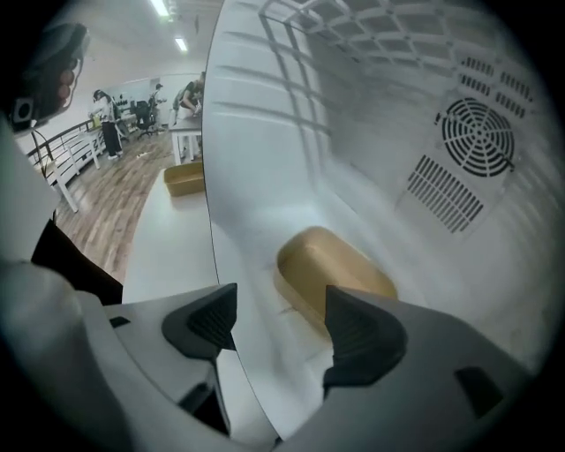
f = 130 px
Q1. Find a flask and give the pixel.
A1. no flask in this image

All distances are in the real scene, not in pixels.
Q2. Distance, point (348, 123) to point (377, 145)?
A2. 6.5 cm

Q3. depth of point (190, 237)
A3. 24.6 cm

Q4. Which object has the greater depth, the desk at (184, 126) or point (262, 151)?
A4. the desk at (184, 126)

